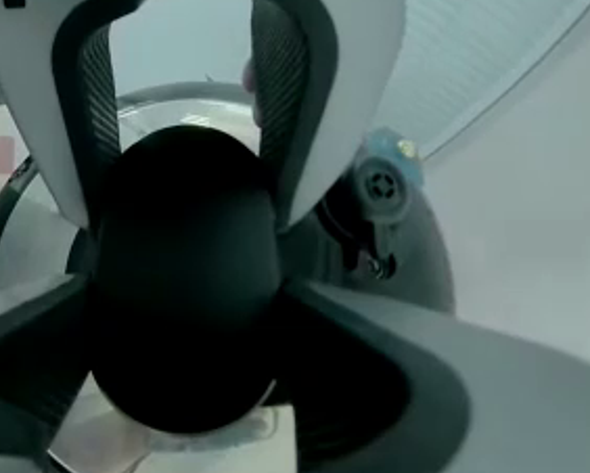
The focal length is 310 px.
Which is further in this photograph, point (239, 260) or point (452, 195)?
point (452, 195)

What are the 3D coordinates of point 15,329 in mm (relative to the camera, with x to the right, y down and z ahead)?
(-48, 21, 45)

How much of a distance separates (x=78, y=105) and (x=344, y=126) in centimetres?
9.0

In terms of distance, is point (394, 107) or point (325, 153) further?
point (394, 107)

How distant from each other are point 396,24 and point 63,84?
0.348 feet

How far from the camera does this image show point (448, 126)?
2.023ft

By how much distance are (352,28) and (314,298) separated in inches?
2.93

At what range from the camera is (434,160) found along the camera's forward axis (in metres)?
0.677

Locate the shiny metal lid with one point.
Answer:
(174, 467)

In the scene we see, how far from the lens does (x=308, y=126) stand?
0.340ft

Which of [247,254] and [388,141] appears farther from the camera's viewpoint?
[388,141]

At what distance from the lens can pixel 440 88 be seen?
550 mm

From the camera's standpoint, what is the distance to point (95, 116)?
85mm

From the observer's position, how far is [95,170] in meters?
0.092

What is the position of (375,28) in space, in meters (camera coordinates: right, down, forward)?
(0.028, -0.059, 0.083)

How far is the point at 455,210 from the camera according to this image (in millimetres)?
634

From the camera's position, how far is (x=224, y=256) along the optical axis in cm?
8.7
